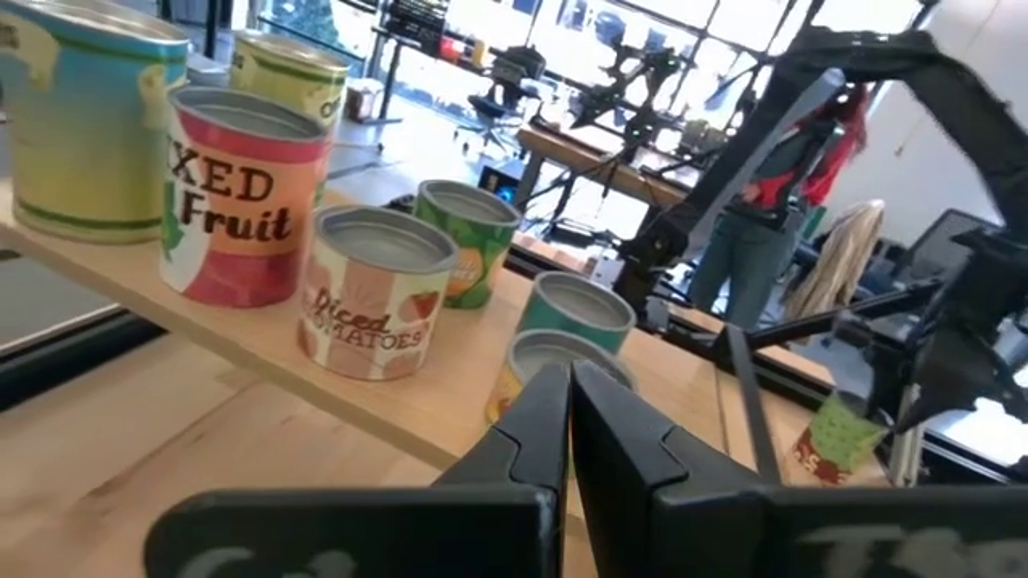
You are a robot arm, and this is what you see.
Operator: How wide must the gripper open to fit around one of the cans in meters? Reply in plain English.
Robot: About 0.059 m.
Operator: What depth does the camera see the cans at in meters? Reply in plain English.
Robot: Maybe 0.212 m.
